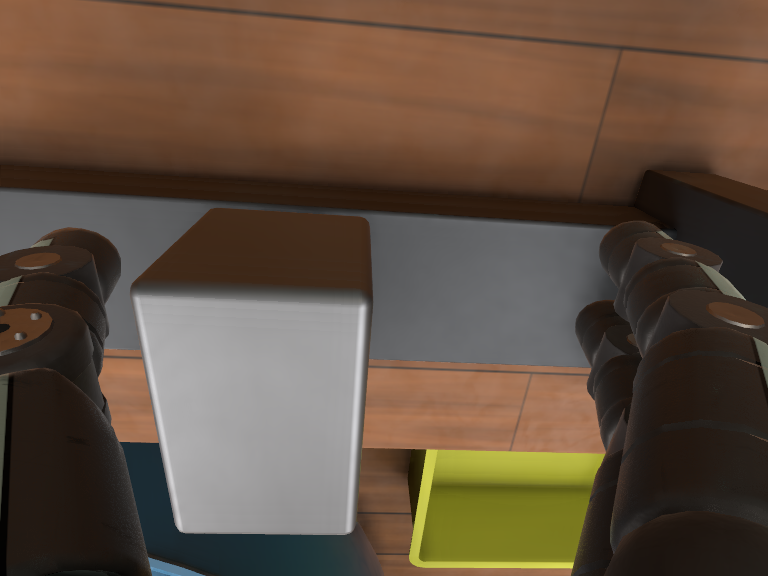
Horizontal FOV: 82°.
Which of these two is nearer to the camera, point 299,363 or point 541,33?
point 299,363

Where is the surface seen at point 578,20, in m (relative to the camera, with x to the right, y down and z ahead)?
(0.132, -0.181, 0.302)

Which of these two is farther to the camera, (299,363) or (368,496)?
(368,496)

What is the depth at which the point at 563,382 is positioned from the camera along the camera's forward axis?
0.442m

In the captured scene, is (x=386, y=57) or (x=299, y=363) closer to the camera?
(x=299, y=363)

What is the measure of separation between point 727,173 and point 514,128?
179 millimetres

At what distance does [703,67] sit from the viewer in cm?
31.8

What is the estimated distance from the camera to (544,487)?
93.2cm

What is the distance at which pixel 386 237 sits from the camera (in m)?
0.302

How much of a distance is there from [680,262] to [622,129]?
0.270 m

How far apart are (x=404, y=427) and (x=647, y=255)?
0.375 meters

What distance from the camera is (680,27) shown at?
306 millimetres

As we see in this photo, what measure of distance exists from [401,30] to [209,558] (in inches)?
22.09

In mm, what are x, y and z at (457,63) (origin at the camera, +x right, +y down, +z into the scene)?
(51, -156, 310)

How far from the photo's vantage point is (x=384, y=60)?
1.009 ft

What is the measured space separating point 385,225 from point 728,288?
215mm

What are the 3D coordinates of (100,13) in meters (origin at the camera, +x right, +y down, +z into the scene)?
(-0.184, -0.178, 0.289)

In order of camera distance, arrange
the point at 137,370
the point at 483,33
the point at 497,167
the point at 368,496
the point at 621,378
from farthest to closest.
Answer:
the point at 368,496 > the point at 137,370 > the point at 497,167 > the point at 483,33 > the point at 621,378

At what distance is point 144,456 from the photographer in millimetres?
582

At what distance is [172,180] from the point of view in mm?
322

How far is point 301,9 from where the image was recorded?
0.959ft

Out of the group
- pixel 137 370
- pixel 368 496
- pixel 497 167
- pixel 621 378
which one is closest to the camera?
pixel 621 378

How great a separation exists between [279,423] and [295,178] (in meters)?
0.209
